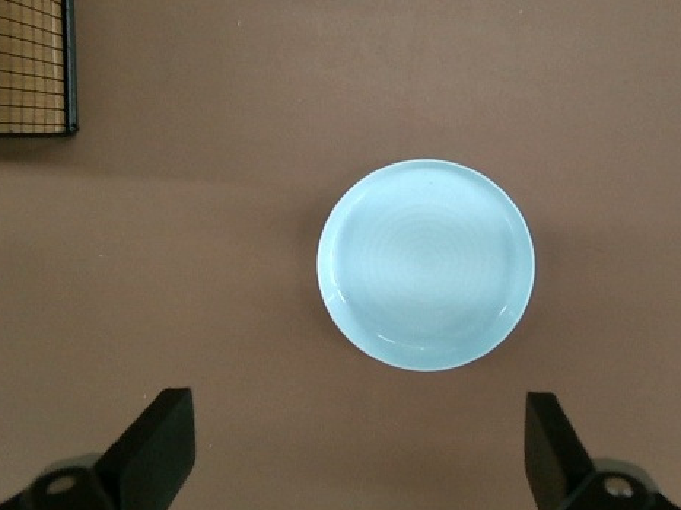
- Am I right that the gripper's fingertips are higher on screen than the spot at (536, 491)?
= yes
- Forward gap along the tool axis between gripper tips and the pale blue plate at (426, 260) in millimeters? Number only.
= 331
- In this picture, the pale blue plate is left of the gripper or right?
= right
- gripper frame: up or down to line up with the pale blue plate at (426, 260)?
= down
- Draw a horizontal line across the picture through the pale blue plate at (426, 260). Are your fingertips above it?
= no
